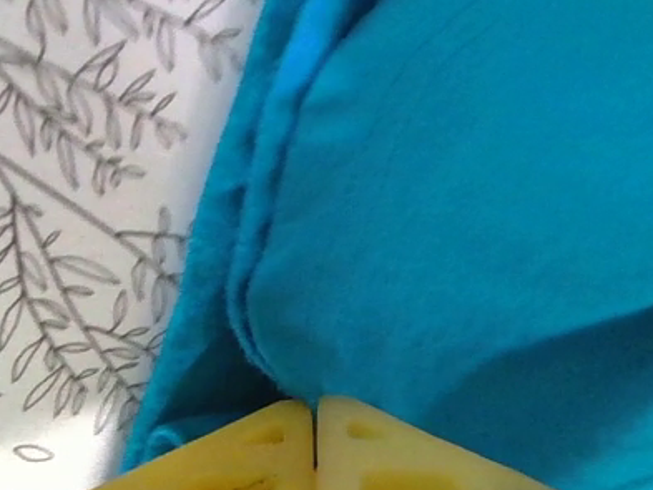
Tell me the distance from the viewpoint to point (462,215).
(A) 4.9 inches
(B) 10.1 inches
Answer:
(A)
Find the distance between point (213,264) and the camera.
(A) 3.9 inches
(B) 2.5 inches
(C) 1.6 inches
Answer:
(A)
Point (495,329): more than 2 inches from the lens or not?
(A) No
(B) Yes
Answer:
(B)
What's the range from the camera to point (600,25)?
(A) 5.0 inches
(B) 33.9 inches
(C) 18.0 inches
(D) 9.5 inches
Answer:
(A)
